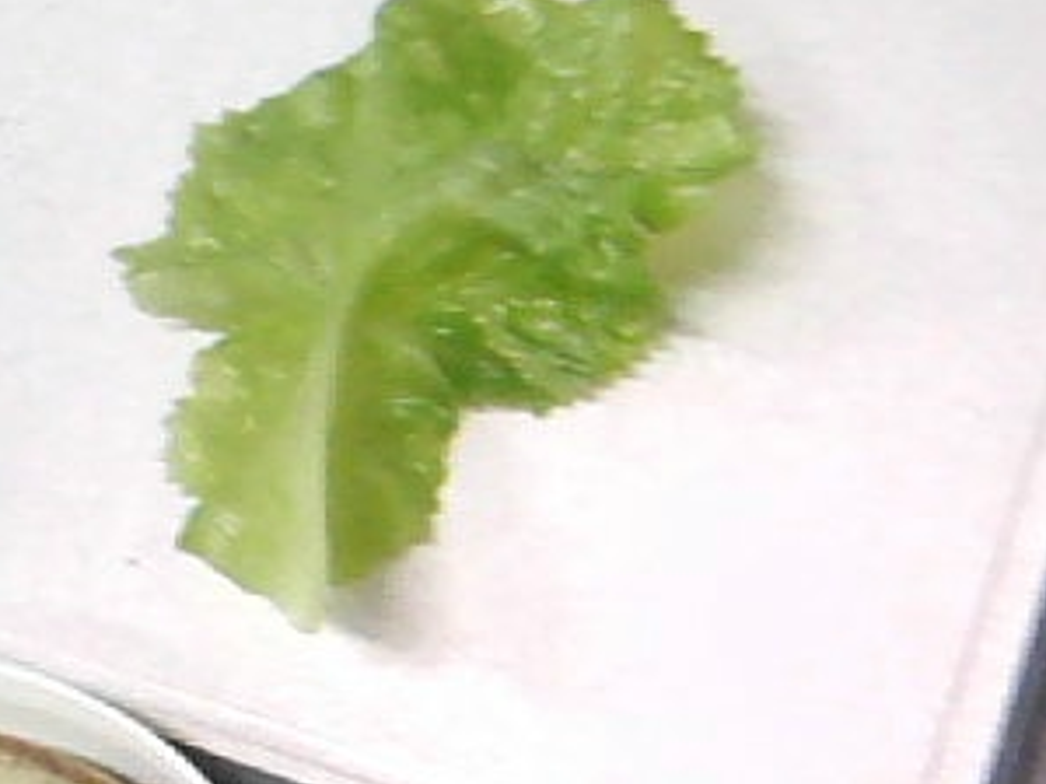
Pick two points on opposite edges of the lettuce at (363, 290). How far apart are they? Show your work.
Actual size ≈ 13.6 cm
Edges: (168, 456), (681, 22)
Size in the image = √((681 − 168)² + (456 − 22)²) = 672 px
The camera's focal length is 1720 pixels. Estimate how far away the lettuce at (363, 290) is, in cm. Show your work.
Depth = focal length × actual size ÷ size in the image = 1720 × 13.6 ÷ 672 = 34.8 cm
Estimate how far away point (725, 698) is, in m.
0.321
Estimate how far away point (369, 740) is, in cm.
32.2
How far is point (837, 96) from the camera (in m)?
0.380
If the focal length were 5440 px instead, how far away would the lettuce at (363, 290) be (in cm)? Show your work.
Depth = focal length × actual size ÷ size in the image = 5440 × 13.6 ÷ 672 = 110.1 cm
